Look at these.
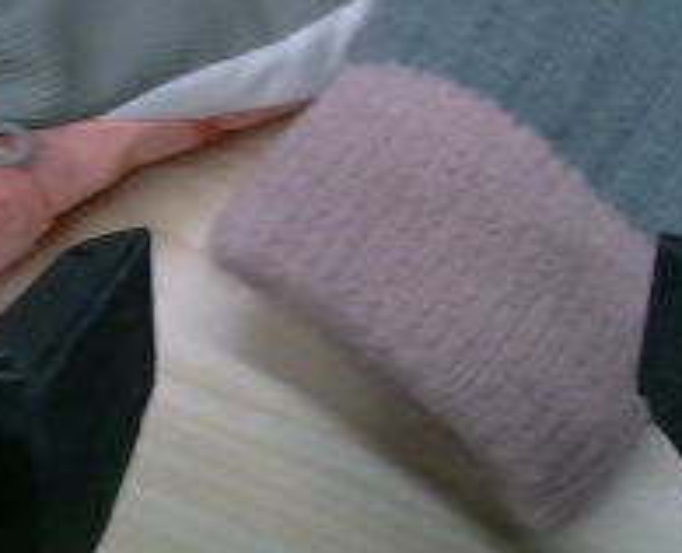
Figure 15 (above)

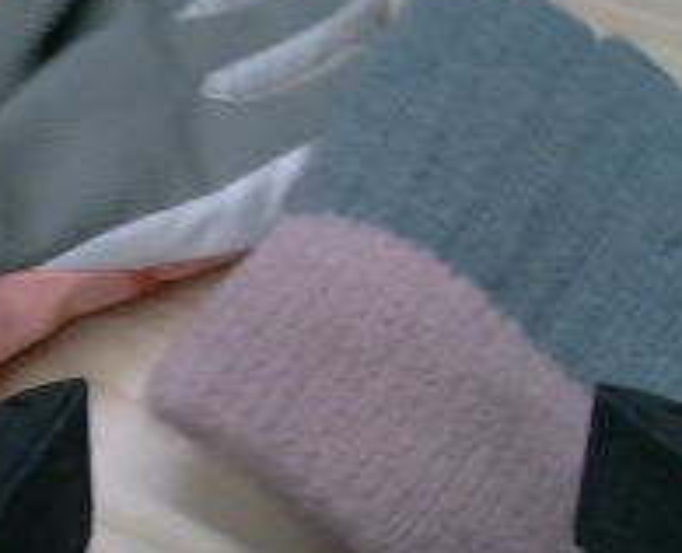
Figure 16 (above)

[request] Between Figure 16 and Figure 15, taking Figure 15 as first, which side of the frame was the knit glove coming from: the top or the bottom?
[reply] the top
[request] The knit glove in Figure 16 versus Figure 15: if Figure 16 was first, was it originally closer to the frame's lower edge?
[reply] yes
